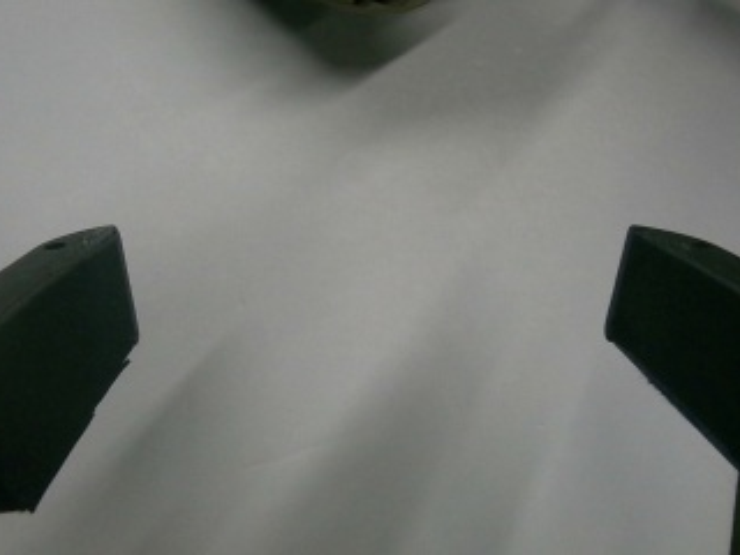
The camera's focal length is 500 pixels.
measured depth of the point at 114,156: 13.7 centimeters
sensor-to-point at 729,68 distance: 30.2 centimeters
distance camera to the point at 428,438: 12.4 centimeters
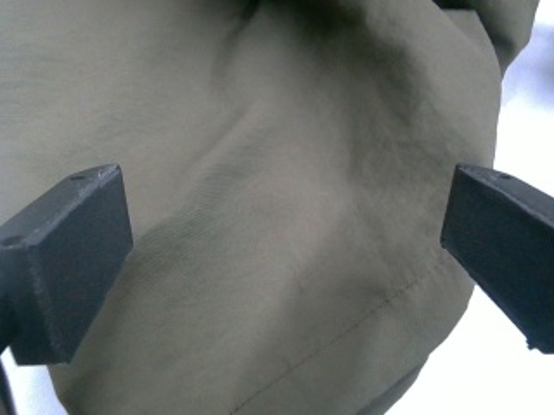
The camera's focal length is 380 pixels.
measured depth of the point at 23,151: 12.9 centimeters
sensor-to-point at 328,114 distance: 17.1 centimeters
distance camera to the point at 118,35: 16.5 centimeters
